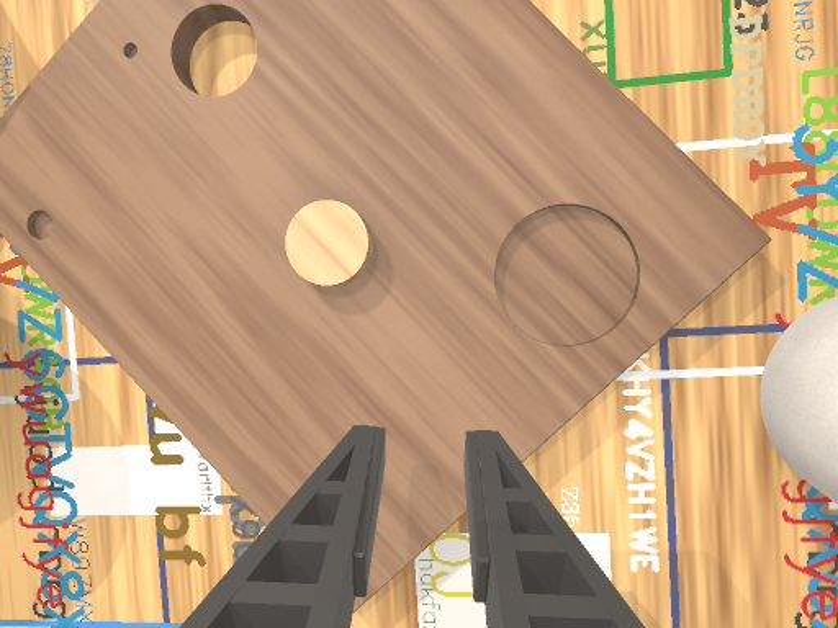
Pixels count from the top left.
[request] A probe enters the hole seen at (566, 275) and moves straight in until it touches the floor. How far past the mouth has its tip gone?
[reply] 0.3 centimetres
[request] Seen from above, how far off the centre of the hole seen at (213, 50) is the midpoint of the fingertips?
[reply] 12.5 centimetres
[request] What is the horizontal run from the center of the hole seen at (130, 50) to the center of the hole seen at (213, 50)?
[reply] 2.7 centimetres
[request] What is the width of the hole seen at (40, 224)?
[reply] 0.9 centimetres
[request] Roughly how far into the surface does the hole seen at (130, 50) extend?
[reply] 0.3 centimetres
